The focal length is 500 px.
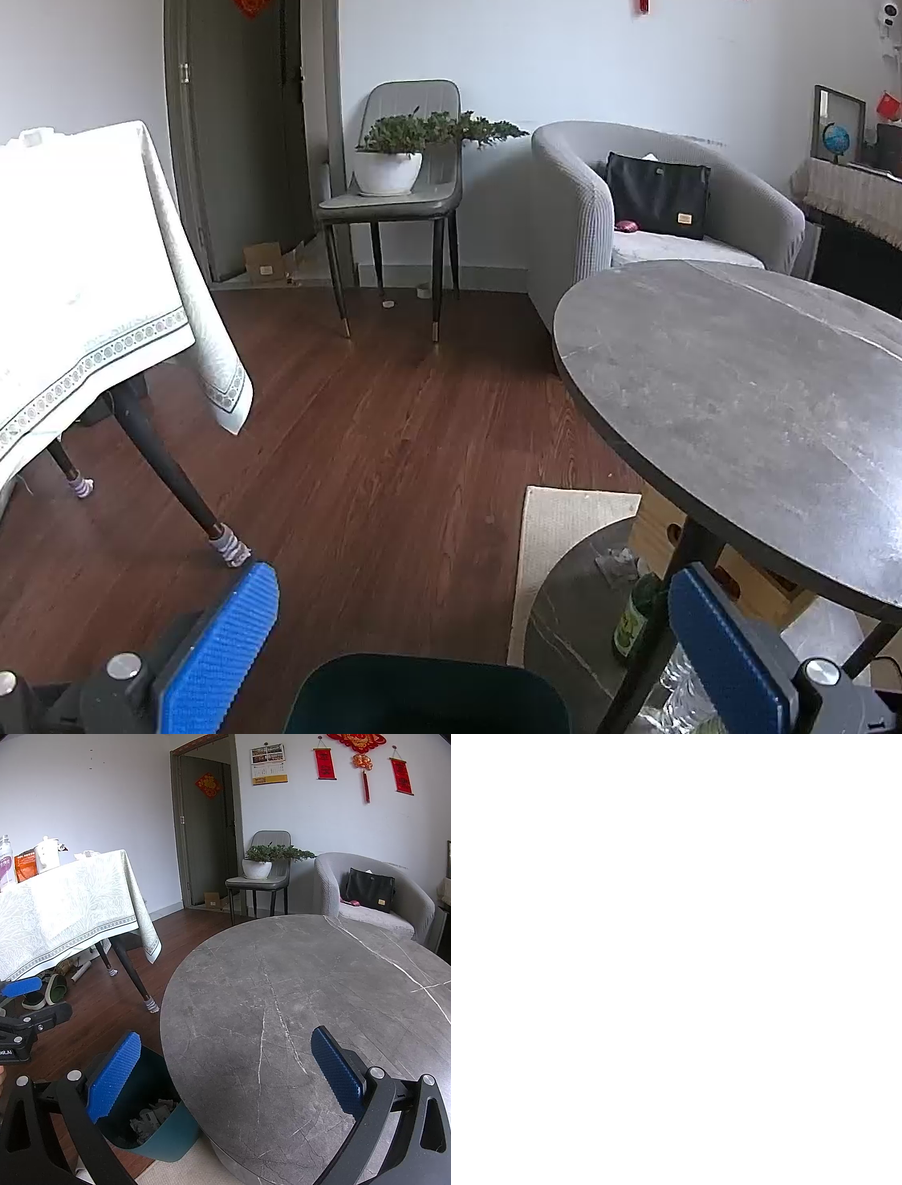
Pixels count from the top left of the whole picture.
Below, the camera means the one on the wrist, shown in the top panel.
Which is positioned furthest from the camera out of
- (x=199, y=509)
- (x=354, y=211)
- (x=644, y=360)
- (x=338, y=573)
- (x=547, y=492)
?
(x=354, y=211)

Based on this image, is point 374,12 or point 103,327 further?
point 374,12

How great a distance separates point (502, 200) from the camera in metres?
1.736

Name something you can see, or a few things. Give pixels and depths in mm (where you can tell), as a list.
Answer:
- wood floor [361,456]: 1040 mm
- pale rug [570,528]

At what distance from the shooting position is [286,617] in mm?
676

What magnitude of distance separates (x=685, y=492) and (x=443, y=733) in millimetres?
430

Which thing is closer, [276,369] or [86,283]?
[86,283]

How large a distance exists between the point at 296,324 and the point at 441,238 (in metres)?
0.655

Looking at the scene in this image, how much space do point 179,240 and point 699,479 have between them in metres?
0.582

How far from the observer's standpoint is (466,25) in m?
1.443

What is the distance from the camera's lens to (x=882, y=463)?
0.627 ft

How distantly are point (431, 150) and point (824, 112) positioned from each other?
1457 millimetres

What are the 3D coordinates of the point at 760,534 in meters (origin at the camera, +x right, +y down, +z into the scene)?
(0.125, 0.064, 0.161)

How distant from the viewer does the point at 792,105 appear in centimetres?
128.6

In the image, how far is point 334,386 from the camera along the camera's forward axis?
131.3 centimetres

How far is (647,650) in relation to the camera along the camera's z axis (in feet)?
0.949

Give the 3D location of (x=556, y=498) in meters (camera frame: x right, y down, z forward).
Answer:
(0.201, 0.247, 0.901)

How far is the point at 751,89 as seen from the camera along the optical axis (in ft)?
4.301
